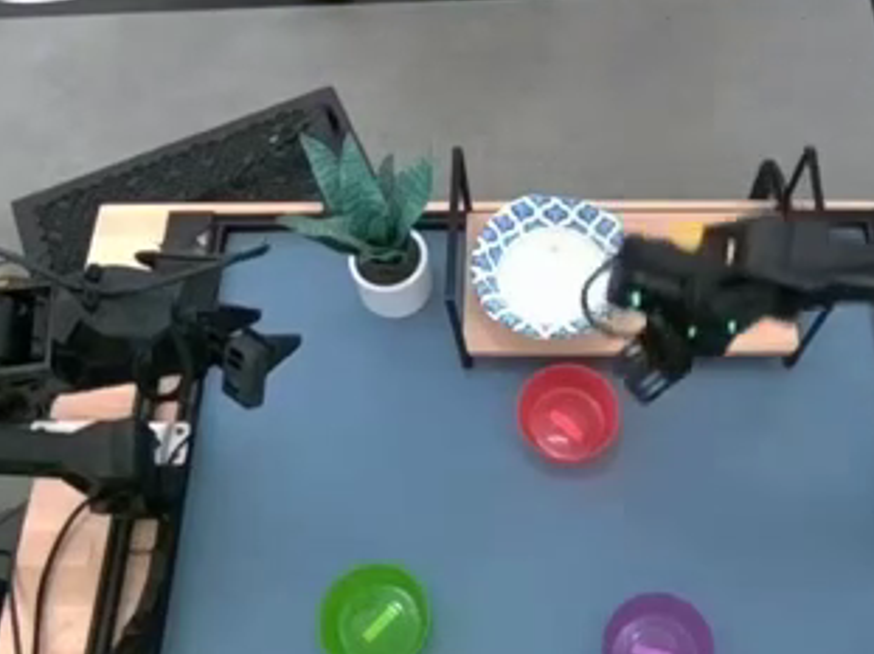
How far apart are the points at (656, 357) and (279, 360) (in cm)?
34.6
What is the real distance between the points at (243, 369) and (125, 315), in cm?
11.1
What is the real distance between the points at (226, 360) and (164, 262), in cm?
10.1
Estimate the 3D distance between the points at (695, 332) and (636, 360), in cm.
6.3
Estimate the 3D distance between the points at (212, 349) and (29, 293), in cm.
14.7
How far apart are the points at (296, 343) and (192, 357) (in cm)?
10.0
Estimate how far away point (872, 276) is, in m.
0.662
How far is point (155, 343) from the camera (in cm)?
73.8
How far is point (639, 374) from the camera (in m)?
0.822
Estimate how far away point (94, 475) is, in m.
0.883
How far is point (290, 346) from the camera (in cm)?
82.8
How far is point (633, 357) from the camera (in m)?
0.825
